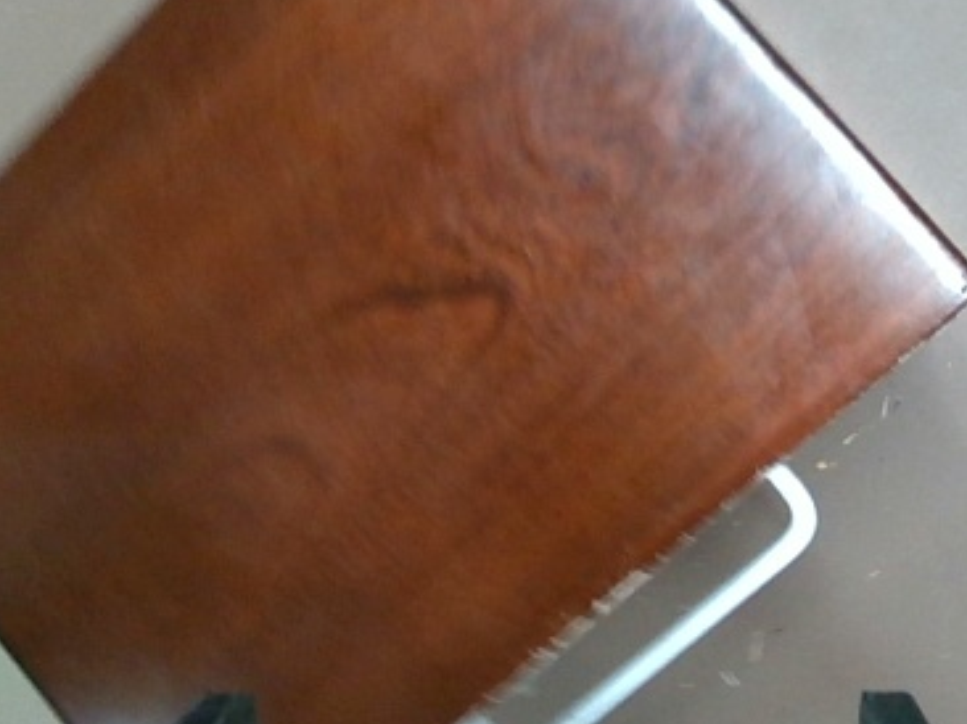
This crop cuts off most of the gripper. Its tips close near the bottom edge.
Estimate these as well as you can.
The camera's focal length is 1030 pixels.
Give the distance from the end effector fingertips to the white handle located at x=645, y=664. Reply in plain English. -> Straight-line range from the fingertips to the white handle located at x=645, y=664: 39.9 centimeters.
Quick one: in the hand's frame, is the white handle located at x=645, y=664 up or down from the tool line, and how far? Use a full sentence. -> For the arm to point straight at the white handle located at x=645, y=664, its up/down shift in the end effector's frame is 14.9 centimeters down.
